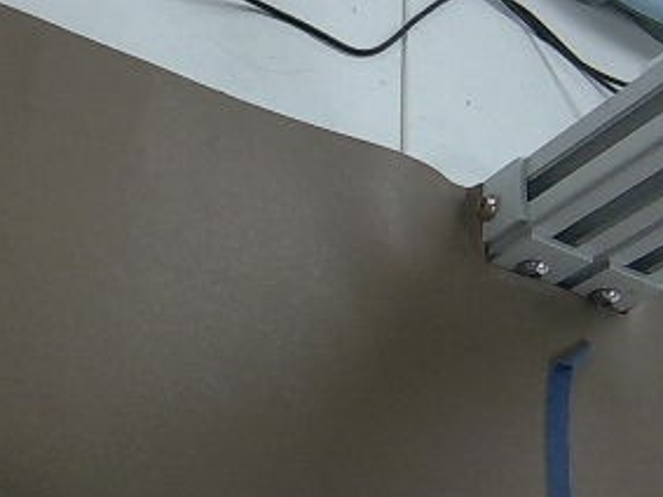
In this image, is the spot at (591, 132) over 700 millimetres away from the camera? No.
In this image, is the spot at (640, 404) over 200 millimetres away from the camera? Yes.
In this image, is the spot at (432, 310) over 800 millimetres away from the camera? No.
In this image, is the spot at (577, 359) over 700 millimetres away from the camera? No.
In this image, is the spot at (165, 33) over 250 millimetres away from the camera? Yes.
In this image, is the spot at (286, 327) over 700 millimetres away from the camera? No.
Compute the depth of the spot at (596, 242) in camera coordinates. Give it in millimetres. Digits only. 378
